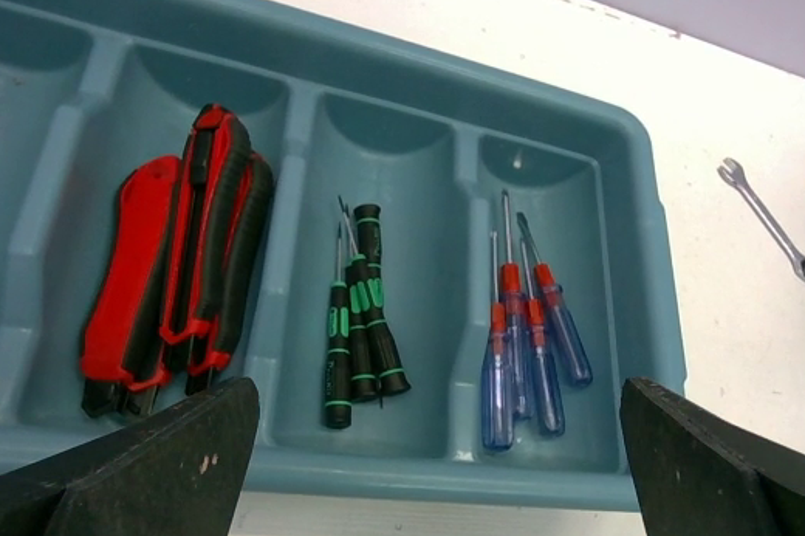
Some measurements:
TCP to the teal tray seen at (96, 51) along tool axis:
28 cm
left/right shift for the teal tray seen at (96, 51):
22 cm to the left
